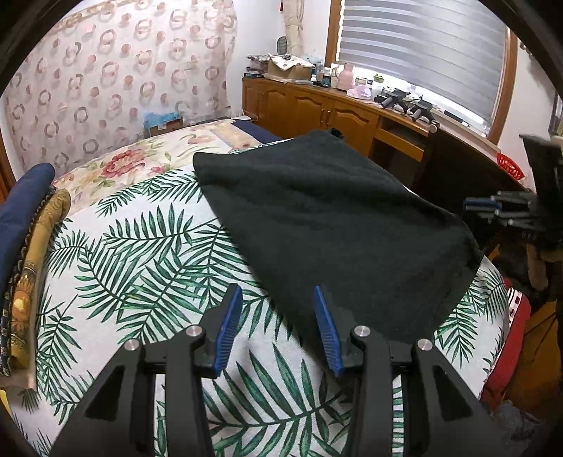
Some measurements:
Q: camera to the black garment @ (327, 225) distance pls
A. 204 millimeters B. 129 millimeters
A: A
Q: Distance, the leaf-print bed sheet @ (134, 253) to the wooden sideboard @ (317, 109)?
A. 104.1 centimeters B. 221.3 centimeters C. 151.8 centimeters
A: C
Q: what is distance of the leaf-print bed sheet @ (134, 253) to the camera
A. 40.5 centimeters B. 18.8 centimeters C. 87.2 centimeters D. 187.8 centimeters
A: B
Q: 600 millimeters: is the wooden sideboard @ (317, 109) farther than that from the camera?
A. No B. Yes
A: B
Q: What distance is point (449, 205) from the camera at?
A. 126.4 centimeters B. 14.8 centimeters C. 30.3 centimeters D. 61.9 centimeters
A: D
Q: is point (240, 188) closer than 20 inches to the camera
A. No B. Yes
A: B
